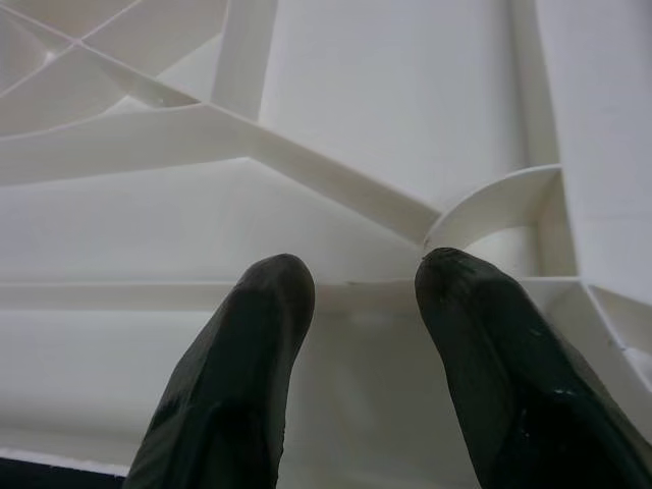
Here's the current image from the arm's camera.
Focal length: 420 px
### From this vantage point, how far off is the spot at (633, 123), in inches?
4.4 inches

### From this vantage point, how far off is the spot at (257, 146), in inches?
6.0 inches

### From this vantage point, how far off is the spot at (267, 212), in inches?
5.9 inches

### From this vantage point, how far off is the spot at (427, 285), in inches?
3.7 inches

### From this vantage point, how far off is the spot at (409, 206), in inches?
5.0 inches

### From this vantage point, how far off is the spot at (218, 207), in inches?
6.1 inches

